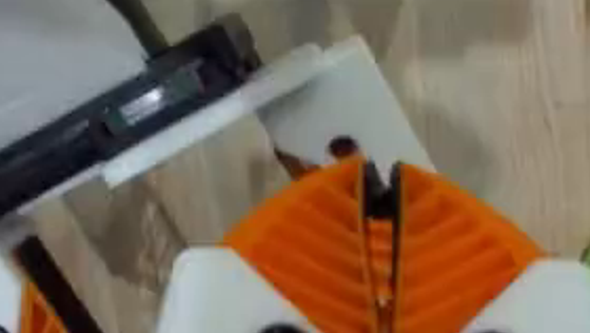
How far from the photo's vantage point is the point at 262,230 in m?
0.17

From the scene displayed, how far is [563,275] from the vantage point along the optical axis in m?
0.15

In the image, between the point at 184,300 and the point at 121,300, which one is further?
the point at 121,300

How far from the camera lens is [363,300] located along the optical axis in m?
0.16

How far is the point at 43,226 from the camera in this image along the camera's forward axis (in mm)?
439

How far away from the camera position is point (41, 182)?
24.3cm

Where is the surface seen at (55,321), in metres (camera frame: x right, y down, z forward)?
(-0.079, 0.051, 0.266)

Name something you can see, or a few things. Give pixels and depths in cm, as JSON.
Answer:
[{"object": "white holder", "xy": [296, 112], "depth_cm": 23.5}]

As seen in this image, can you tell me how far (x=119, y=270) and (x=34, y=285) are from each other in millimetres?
181

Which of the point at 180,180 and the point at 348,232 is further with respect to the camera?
the point at 180,180

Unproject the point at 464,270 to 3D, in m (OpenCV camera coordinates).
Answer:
(0.036, 0.022, 0.163)

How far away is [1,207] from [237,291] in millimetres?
125

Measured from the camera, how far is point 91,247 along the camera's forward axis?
17.33 inches

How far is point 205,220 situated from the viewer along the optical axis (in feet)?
1.43

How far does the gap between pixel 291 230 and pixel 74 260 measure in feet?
0.97

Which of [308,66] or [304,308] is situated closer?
[304,308]

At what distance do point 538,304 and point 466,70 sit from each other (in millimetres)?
277

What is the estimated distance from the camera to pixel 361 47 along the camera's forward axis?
22.8 centimetres
